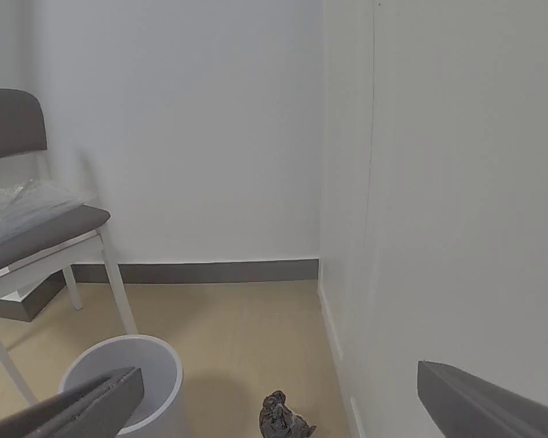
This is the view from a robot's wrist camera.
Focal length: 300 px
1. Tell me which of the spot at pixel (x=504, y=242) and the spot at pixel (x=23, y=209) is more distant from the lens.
Ranking the spot at pixel (x=504, y=242) and the spot at pixel (x=23, y=209) by depth, the farther comes out as the spot at pixel (x=23, y=209).
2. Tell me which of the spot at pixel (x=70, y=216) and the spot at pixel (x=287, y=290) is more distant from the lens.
Ranking the spot at pixel (x=70, y=216) and the spot at pixel (x=287, y=290) by depth, the farther comes out as the spot at pixel (x=287, y=290).
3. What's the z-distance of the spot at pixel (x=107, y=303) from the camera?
The camera is separated from the spot at pixel (x=107, y=303) by 102.1 centimeters.
